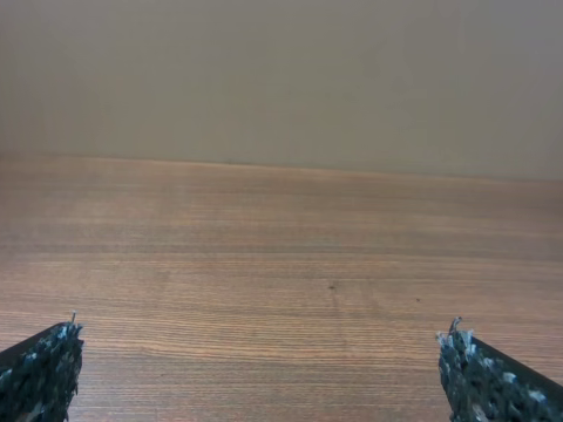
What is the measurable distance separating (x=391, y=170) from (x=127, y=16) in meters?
0.46

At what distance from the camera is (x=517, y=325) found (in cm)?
35.3

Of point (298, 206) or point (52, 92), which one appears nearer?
point (298, 206)

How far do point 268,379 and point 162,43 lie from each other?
468 millimetres

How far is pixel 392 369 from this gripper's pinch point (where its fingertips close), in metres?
0.24

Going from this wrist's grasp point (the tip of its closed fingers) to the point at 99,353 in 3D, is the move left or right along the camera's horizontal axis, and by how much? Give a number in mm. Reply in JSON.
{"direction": "left", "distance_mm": 137}

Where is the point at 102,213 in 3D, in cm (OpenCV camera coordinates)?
(-22.1, 0.4, 46.1)

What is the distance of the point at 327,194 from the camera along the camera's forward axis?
0.56 m

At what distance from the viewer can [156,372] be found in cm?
27.8

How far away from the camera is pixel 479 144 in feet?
2.06

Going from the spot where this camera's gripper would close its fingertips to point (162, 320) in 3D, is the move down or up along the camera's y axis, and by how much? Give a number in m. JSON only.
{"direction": "down", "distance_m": 0.060}

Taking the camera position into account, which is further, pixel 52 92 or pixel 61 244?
pixel 52 92

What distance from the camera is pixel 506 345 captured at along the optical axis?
1.085 ft

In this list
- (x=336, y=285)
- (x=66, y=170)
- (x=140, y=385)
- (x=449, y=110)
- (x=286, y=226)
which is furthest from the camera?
(x=449, y=110)

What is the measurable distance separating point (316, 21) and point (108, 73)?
1.014 ft

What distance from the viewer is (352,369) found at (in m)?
0.30

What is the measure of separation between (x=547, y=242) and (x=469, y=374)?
496 mm

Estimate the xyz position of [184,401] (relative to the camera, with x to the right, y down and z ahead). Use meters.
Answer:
(-0.067, 0.132, 0.260)

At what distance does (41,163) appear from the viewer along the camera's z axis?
0.58 m

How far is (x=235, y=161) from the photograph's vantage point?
62.7cm

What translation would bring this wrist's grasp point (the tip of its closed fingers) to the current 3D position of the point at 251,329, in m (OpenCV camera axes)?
(-0.021, 0.067, 0.227)

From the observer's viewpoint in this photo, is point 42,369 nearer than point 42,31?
Yes

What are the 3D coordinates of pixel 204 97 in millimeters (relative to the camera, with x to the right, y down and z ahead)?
(-117, -171, 573)

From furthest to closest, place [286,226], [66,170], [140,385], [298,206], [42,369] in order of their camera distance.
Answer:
[66,170], [298,206], [286,226], [140,385], [42,369]

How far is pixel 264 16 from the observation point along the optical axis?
520 mm

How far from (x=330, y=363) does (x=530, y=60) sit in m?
0.54

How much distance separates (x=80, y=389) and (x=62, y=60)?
18.75 inches
